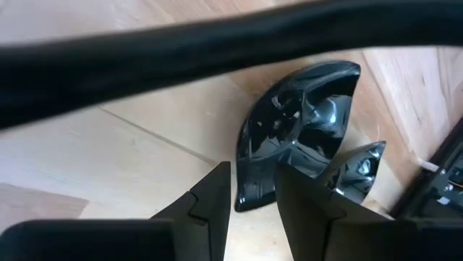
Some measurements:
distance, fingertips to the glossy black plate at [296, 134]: 1.7 inches
